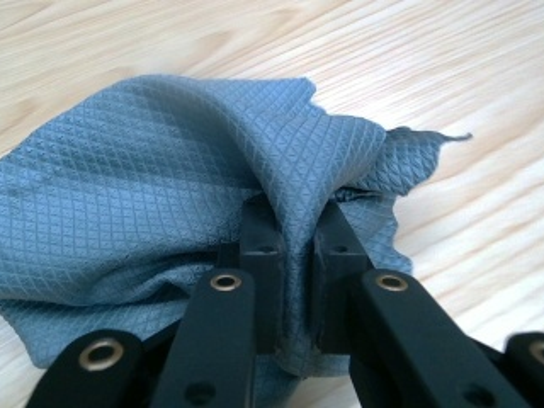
Please verify whether the lens is less than 8 centimetres from the cloth @ (x=128, y=189). (yes/no) no
What's the z-distance of the point at (x=184, y=232) from the camera? Report lengths in cm. Somewhere near 9.7 centimetres.
Give me the range from the camera to the point at (x=354, y=60). Report lengths in cm. 17.3 centimetres.
Depth order question: does the point at (x=118, y=130) come after the point at (x=65, y=391) going away from the camera? (yes/no) yes
How much distance separates the camera from the point at (x=162, y=41)? Report lengths in cm. Its depth is about 17.0 centimetres.
